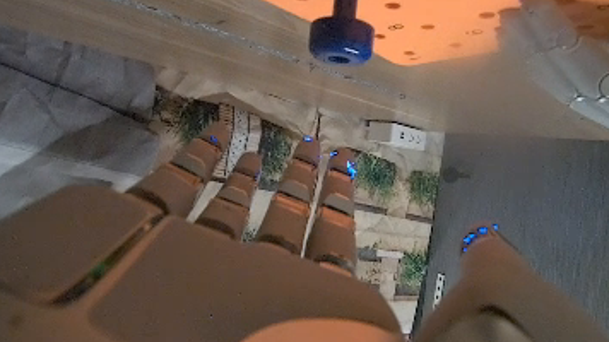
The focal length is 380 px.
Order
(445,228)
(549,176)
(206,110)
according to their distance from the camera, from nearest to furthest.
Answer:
1. (206,110)
2. (549,176)
3. (445,228)

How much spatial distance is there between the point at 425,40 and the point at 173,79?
0.45 m

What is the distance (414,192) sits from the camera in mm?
1092

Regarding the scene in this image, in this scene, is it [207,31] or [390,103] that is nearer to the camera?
[207,31]

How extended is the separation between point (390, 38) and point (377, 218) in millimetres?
748

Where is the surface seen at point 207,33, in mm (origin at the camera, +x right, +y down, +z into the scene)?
(-100, -132, 386)

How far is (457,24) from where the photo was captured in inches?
9.90

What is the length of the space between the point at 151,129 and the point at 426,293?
7.019 ft

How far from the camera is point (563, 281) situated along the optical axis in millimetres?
1849

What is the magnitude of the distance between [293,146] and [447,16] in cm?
55.8

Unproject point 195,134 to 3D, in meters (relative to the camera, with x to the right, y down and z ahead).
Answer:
(-0.184, -0.058, 0.640)

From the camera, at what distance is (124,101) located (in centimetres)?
57.8

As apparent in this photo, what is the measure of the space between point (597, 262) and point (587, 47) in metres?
2.00

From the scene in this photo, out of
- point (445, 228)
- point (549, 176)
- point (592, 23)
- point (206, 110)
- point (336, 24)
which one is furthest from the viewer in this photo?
point (445, 228)

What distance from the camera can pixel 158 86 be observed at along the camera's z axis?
23.77 inches

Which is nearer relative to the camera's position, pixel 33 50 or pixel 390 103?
pixel 33 50

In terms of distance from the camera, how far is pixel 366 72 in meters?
0.46

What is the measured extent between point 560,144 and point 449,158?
1.878 ft

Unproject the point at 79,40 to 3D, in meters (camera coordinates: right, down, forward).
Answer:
(-0.302, -0.163, 0.503)

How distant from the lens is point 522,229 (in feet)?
6.57

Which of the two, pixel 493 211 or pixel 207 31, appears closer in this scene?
pixel 207 31

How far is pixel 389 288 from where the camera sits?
1048 millimetres

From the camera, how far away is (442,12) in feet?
0.77
